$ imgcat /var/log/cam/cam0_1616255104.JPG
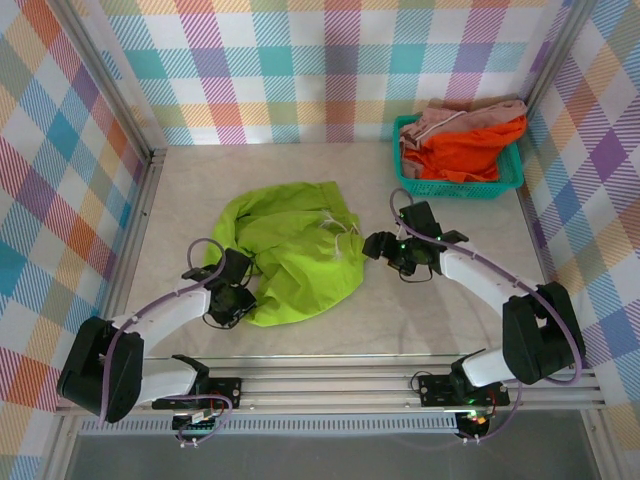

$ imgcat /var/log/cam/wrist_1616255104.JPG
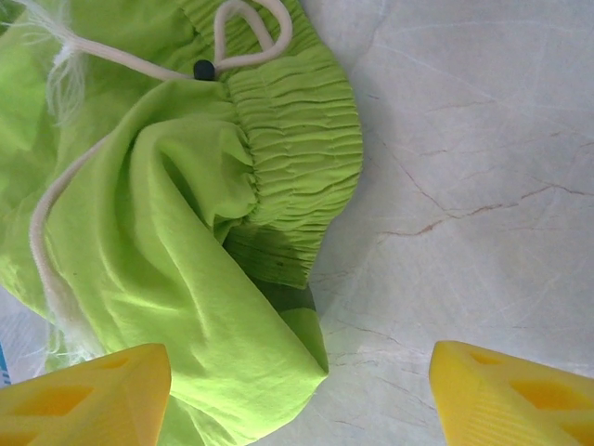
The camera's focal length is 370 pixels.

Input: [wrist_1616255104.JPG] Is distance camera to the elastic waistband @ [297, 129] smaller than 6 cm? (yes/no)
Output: No
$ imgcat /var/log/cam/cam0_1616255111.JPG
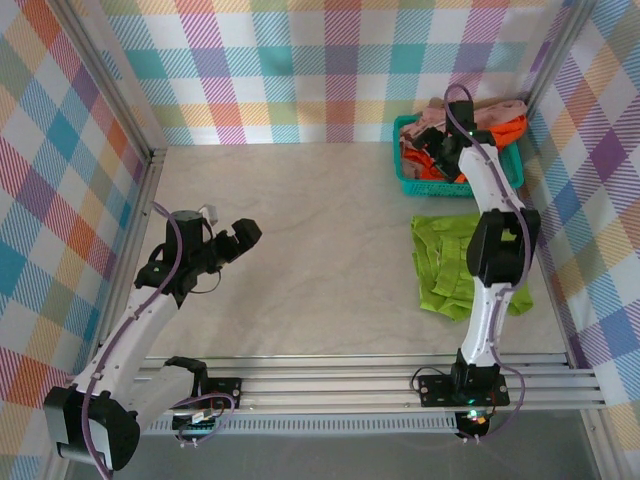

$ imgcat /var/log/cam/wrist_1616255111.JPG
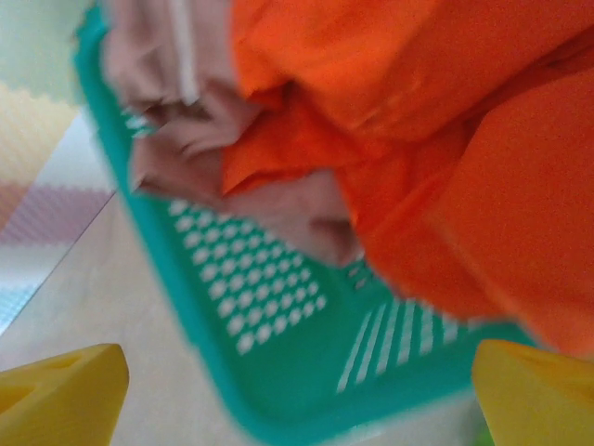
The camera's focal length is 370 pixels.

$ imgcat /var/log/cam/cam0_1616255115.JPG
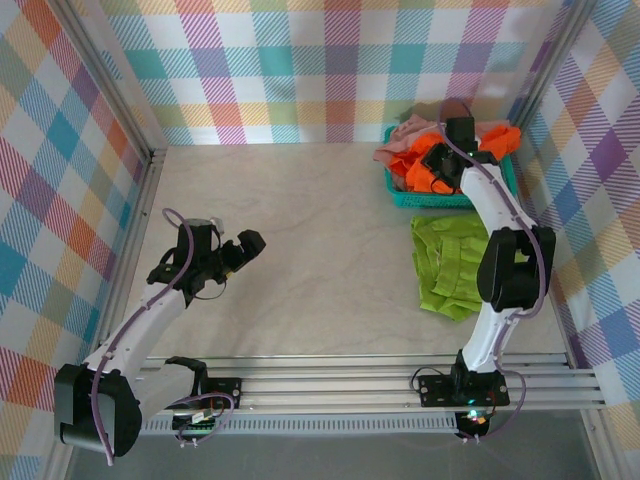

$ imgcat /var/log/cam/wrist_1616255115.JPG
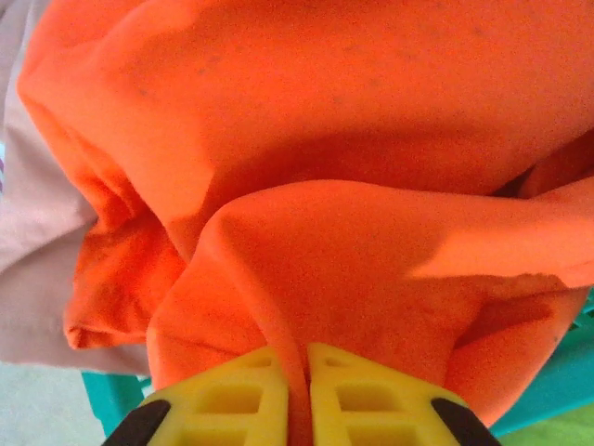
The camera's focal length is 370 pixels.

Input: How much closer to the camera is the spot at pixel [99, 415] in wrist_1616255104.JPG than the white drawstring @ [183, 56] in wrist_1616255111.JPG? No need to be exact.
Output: 10 cm
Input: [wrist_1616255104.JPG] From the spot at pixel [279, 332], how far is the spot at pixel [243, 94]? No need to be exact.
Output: 9 cm
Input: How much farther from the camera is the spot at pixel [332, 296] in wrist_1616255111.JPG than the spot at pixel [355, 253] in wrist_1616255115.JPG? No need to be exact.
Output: 14 cm
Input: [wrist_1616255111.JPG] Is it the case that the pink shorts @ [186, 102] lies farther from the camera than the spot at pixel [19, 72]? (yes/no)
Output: No
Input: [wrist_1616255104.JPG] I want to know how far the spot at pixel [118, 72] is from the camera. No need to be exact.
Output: 17 cm
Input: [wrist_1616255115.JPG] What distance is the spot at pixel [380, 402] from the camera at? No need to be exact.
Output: 7 cm
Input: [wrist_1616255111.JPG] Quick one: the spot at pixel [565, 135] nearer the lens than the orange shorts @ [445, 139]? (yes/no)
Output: Yes
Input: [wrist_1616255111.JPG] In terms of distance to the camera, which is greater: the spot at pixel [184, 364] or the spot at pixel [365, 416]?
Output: The spot at pixel [184, 364]
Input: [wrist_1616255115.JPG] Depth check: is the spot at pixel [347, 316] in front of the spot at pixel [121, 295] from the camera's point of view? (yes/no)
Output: Yes
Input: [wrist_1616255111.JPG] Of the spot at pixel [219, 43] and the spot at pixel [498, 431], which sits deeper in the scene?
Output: The spot at pixel [219, 43]
